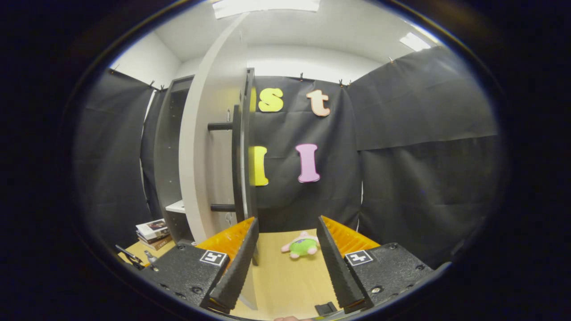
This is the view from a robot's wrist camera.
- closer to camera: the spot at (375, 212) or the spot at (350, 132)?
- the spot at (375, 212)
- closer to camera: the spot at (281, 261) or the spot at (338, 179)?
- the spot at (281, 261)
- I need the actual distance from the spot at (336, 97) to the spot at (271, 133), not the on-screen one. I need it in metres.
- 0.672 m
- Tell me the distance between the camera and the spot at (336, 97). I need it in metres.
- 1.062 m
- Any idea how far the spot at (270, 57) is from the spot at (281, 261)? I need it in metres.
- 1.896 m
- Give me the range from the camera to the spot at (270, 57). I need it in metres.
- 1.095 m
